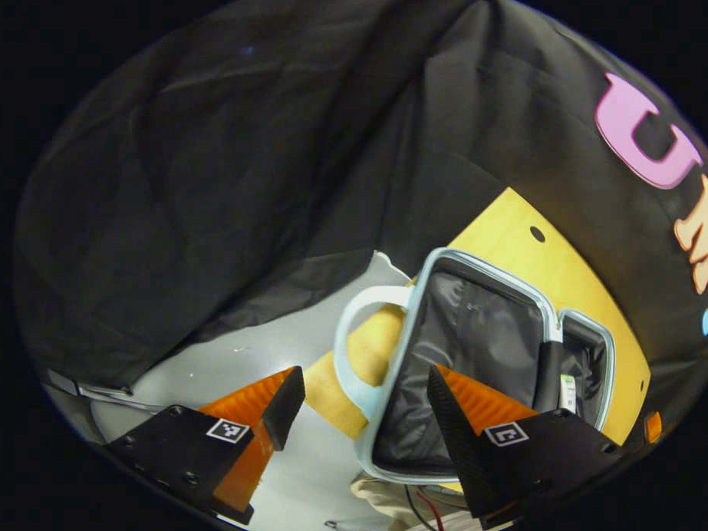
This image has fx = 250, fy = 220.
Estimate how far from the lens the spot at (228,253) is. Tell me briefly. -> 20.8 in.
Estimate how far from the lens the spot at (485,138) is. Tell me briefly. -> 20.6 in.
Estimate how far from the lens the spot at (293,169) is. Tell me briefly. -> 18.3 in.
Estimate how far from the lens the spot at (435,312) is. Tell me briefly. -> 10.2 in.
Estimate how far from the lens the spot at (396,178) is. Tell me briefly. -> 30.4 in.
